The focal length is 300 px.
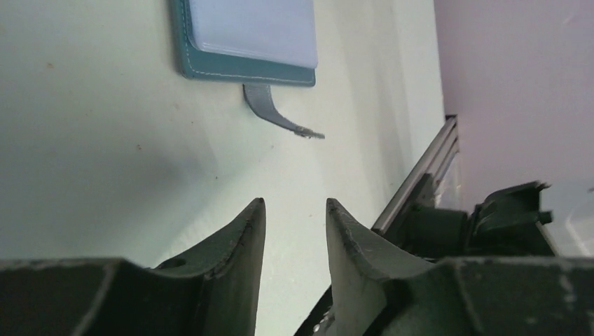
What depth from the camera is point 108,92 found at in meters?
0.118

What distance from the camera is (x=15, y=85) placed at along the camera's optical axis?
0.097 meters

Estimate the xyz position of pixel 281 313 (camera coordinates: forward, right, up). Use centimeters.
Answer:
(20.4, -1.2, -9.8)

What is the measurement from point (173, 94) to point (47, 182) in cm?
6.0

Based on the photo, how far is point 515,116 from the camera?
53.1 centimetres

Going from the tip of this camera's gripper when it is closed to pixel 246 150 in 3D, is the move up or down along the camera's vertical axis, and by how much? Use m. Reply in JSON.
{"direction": "up", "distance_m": 0.029}

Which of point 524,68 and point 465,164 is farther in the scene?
point 465,164

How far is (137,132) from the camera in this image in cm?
12.8

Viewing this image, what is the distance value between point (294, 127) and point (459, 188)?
21.42 inches

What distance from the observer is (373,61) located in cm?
30.2

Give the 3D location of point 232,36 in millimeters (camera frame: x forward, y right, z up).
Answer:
(153, -34, 68)

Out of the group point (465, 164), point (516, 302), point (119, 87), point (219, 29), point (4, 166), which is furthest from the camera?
point (465, 164)

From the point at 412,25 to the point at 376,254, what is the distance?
39.1 centimetres

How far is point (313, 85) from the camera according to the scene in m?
0.211

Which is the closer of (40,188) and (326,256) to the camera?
(40,188)

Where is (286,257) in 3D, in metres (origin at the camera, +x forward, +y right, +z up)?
(0.207, -0.008, -0.061)

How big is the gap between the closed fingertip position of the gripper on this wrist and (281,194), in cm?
5.2

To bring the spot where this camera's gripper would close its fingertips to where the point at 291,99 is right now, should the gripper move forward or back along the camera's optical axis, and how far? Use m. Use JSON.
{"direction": "forward", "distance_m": 0.056}

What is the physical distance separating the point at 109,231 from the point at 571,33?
0.621 metres

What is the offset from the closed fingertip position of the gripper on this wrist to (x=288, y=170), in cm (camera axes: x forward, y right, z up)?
(5.7, -0.5, 1.7)

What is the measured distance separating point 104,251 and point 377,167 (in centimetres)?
25.7

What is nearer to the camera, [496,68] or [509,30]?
[509,30]

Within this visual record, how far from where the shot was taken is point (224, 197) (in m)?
0.164

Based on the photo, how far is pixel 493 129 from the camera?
0.561 metres

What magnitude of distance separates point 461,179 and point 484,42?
27.5cm

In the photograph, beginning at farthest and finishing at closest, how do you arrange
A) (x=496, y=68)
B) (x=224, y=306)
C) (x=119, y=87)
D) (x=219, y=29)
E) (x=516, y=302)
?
(x=496, y=68)
(x=219, y=29)
(x=119, y=87)
(x=224, y=306)
(x=516, y=302)

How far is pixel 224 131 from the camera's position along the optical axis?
16.2 centimetres
